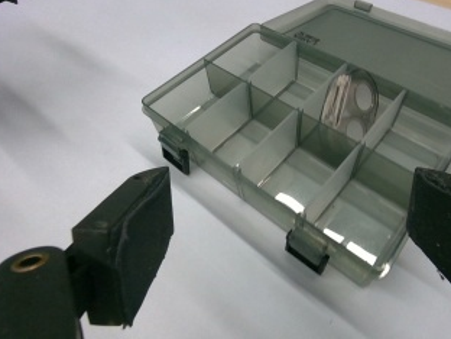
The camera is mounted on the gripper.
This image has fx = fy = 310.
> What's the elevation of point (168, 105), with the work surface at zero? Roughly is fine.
about 3 centimeters
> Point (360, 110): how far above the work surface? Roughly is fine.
about 3 centimeters
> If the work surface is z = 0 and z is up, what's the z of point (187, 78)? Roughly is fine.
about 4 centimeters
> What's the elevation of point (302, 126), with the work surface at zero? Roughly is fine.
about 3 centimeters
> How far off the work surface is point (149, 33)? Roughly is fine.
about 0 centimeters
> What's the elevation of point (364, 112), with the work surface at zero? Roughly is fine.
about 3 centimeters
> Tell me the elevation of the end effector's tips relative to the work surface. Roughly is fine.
about 10 centimeters
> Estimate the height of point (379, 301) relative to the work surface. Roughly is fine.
about 0 centimeters
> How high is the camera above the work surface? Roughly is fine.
about 20 centimeters
